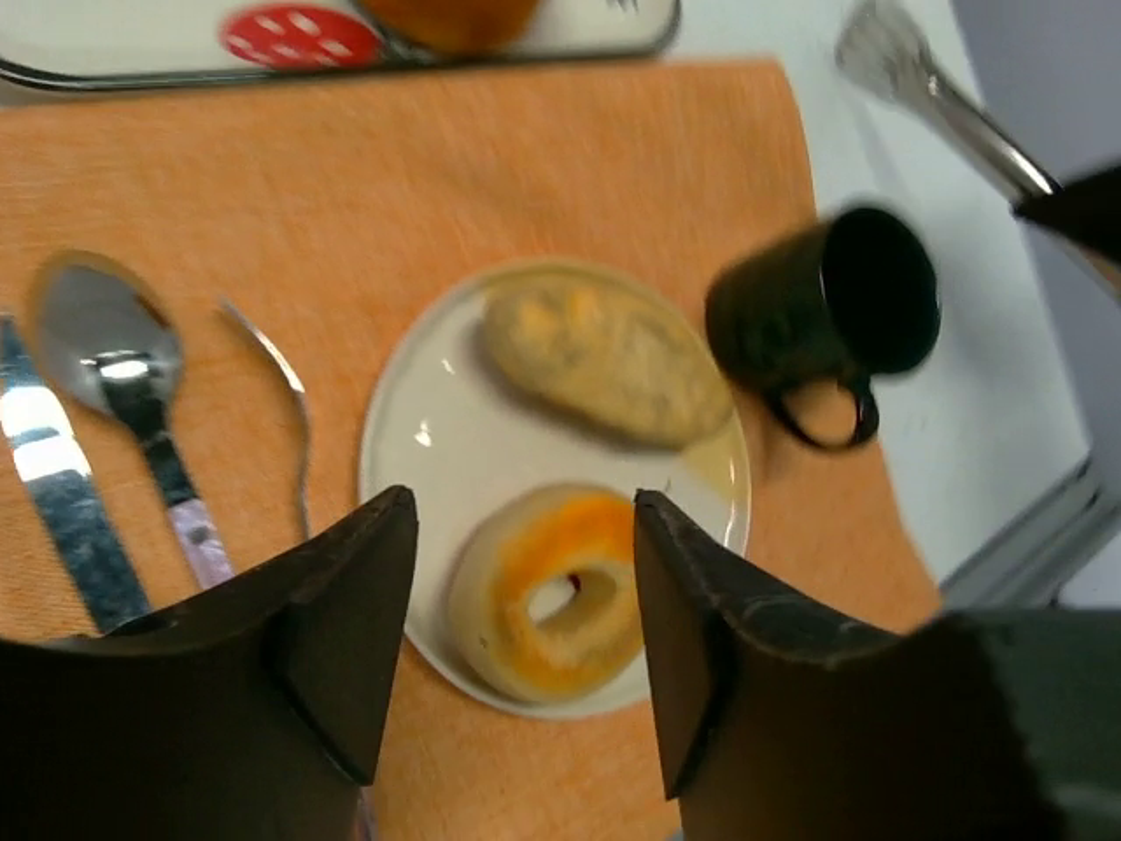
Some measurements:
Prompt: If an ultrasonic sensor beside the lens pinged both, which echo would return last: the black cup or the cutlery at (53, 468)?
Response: the black cup

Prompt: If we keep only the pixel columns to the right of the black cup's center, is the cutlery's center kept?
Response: no

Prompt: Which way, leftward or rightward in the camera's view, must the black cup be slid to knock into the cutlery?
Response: leftward

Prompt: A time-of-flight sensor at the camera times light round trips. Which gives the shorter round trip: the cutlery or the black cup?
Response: the cutlery

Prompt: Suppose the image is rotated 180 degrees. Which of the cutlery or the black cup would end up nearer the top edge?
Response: the cutlery

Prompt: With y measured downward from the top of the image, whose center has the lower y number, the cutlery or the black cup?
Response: the black cup

